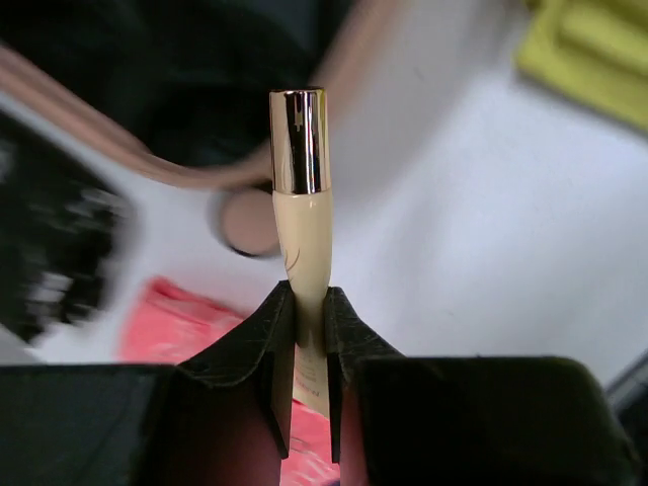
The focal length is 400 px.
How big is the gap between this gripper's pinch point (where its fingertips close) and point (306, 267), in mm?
27

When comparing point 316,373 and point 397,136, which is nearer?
point 316,373

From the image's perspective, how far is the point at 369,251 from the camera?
0.28m

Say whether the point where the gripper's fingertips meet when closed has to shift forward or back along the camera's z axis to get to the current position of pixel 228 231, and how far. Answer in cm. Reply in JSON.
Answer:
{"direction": "forward", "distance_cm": 9.8}

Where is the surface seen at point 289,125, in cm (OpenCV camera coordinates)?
(-1.0, -3.2, 10.3)

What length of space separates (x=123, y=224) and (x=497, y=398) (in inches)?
14.45

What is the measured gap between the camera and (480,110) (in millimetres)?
227

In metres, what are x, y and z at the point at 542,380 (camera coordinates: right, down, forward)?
(0.018, 0.011, 0.032)

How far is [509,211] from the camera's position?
0.24m

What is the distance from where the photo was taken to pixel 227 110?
0.20 m

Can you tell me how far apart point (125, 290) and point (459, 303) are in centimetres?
30.0

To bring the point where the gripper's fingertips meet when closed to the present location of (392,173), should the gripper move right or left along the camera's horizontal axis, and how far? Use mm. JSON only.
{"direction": "right", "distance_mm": 48}

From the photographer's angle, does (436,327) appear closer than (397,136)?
No

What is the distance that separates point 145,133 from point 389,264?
17.4cm

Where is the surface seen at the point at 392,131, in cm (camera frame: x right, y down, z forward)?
(4.1, -7.3, 24.6)

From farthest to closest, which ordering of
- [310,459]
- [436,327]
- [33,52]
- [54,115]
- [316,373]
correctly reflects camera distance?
[310,459] → [436,327] → [33,52] → [54,115] → [316,373]

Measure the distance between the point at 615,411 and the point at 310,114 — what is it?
11.94 inches

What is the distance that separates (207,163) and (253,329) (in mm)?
109

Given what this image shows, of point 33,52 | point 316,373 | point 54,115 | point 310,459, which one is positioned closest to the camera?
point 316,373

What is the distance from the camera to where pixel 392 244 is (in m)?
0.28

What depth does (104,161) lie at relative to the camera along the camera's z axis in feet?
1.06

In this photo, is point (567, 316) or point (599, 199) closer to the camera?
point (599, 199)

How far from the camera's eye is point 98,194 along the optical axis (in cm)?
30.6

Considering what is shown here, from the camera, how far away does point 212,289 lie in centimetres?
34.1

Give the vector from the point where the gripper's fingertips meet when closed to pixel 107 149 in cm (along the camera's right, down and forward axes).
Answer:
(-9.6, -6.2, 3.2)

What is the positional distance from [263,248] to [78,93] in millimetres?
127

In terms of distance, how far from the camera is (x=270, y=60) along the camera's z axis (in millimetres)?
216
